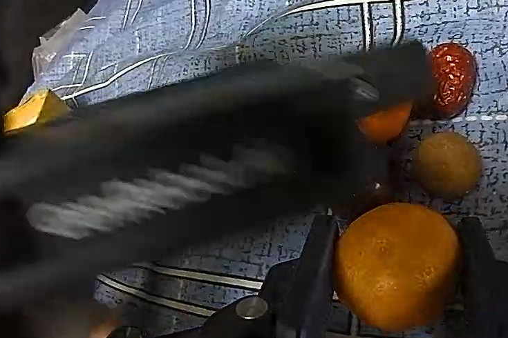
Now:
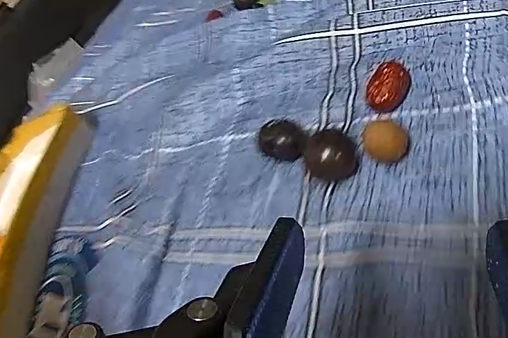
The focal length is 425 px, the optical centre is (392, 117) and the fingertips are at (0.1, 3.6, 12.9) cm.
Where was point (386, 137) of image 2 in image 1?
[447, 158]
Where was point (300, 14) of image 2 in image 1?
out of view
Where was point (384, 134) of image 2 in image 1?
[444, 154]
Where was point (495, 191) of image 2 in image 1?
out of view
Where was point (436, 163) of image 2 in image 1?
out of view
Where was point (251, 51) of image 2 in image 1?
[258, 22]
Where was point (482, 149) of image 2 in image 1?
out of view
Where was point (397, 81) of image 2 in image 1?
[460, 69]
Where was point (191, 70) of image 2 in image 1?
[186, 46]
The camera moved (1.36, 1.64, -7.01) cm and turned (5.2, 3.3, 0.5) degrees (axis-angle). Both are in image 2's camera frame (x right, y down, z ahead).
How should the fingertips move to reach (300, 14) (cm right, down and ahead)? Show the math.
Match in image 1: out of view, so can't triangulate
Depth ≈ 32.4 cm
Right of the camera ≈ -7.3 cm
Down from the camera ≈ -8.2 cm
Offset = (right, down, depth) - fingertips = (-7.3, -8.2, 32.4) - (0.1, 3.6, 12.9) = (-7.4, -11.8, 19.5) cm
Between the fingers? no
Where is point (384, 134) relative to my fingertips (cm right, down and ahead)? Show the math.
Match in image 1: (444, 154)
Lens distortion: small
With the camera's turn undone = (444, 154) rotated by (-5.2, -3.3, -0.5) degrees = (420, 193)
Disparity in y = 193 - 134 = 59 px
Pixels from centre = 193 - 117 = 76 px
Depth = (focal length · move down - pixels from centre · move ahead) / disparity = (425 · 1.64 - 76 · (-7.01)) / 59 = (697 - (-532.76)) / 59 = 1229.76 / 59 = 20.8 cm
Right of the camera = (x - centre x) · depth / focal length = (384 - 392) · 20.8 / 425 = -0.4 cm
Down from the camera = (y - centre y) · depth / focal length = (134 - 117) · 20.8 / 425 = 0.8 cm
Offset = (right, down, depth) - fingertips = (-0.4, 0.8, 20.8) - (0.1, 3.6, 12.9) = (-0.5, -2.8, 7.9) cm
Between the fingers? no
